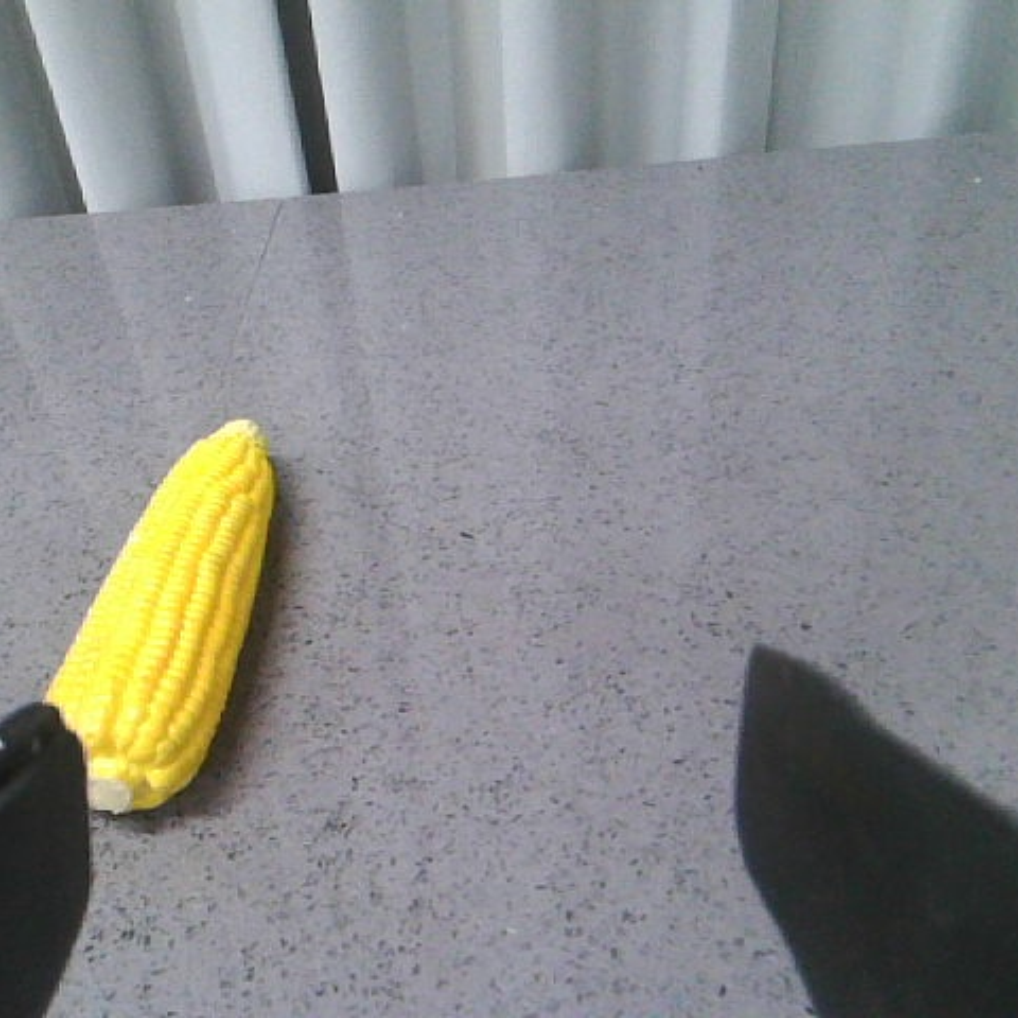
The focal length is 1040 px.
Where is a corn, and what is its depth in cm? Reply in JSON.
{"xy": [143, 679], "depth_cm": 30.6}
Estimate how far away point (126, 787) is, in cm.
30.1
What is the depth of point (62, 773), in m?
0.107
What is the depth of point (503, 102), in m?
0.673
